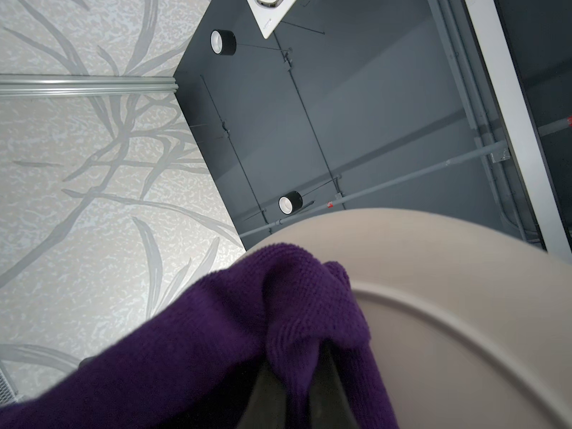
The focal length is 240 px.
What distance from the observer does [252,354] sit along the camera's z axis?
7.4 centimetres

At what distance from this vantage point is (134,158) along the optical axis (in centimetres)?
67.8

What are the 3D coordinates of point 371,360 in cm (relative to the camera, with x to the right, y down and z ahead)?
(2.7, 4.3, 7.3)

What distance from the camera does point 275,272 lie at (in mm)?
79

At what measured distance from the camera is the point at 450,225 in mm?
101

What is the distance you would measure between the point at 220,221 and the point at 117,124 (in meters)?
0.369

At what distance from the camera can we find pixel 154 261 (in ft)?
2.161

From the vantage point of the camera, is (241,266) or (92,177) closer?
(241,266)

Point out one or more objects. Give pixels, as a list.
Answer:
- cloth (216, 334)

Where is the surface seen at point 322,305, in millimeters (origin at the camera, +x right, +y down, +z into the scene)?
(11, 25, 70)

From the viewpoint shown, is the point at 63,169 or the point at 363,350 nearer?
the point at 363,350

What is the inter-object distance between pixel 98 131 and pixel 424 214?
2.565ft

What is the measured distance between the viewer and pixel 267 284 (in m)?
0.079

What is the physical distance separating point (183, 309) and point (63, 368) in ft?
2.187

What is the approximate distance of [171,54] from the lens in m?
0.669

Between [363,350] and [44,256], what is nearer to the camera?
[363,350]

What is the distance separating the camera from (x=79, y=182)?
23.37 inches

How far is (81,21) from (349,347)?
0.710m
